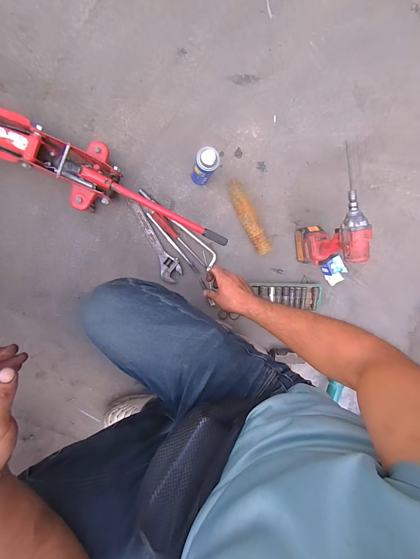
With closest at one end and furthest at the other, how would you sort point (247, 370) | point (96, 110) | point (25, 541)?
point (25, 541) < point (247, 370) < point (96, 110)

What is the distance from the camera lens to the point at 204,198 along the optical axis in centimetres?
76.3

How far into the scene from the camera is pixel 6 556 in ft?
0.86

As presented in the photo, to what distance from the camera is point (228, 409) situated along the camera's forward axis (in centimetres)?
39.7

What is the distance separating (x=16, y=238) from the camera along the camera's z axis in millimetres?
678

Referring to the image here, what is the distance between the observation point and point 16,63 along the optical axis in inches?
25.42

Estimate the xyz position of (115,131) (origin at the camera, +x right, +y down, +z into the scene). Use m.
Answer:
(-0.270, -0.424, 0.702)

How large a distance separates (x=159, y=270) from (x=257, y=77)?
66.2cm

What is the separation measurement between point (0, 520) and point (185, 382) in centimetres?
25.4

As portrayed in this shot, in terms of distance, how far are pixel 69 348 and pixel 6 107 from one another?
0.67 meters

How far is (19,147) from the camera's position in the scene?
1.864ft

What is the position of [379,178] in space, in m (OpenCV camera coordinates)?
(0.592, -0.353, 0.858)

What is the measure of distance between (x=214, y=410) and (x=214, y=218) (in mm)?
566

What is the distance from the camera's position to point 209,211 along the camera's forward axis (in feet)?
2.53

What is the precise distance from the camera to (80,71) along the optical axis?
2.229 ft

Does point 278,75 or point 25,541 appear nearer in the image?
point 25,541

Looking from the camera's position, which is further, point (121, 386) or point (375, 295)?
point (375, 295)

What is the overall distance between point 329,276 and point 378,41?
78.1cm

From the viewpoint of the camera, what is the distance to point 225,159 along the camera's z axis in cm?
76.5

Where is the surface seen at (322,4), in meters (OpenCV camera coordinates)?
(0.344, -0.841, 0.750)

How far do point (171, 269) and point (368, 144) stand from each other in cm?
78.3

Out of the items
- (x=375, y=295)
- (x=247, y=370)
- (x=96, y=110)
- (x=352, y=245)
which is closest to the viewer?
(x=247, y=370)

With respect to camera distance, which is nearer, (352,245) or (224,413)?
(224,413)
